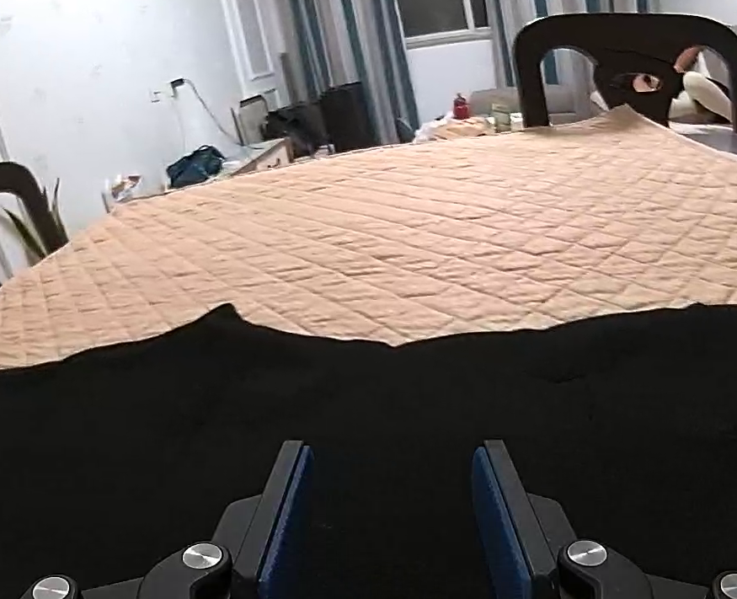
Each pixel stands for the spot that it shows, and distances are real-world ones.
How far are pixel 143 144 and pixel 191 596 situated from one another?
2755 millimetres

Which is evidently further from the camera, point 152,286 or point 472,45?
point 472,45

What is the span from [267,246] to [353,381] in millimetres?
265

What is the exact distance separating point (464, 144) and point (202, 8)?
3.206 m

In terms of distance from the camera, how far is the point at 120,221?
749mm

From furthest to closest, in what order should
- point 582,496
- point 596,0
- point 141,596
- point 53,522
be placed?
1. point 596,0
2. point 53,522
3. point 582,496
4. point 141,596

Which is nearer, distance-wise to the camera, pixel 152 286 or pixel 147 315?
pixel 147 315

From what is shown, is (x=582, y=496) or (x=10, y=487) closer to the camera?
(x=582, y=496)

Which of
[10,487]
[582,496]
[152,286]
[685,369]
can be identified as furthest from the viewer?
[152,286]

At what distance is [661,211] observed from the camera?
0.376 metres

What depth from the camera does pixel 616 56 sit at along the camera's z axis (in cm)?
68.8

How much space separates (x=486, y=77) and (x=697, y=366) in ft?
14.799

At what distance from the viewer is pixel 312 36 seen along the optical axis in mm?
4203

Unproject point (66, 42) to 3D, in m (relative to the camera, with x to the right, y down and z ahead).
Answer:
(-1.363, -1.168, 1.840)

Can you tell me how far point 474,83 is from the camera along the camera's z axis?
4189mm

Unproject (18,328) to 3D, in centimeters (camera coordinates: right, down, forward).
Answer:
(-36.6, 2.5, 45.1)

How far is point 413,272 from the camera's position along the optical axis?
365 mm

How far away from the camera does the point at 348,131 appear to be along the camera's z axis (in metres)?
4.202

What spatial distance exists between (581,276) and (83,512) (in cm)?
31.4

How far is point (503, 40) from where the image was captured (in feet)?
12.995

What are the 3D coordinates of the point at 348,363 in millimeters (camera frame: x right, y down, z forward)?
(-10, 31, 255)

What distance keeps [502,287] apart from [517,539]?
25.0 centimetres

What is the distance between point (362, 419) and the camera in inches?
8.51
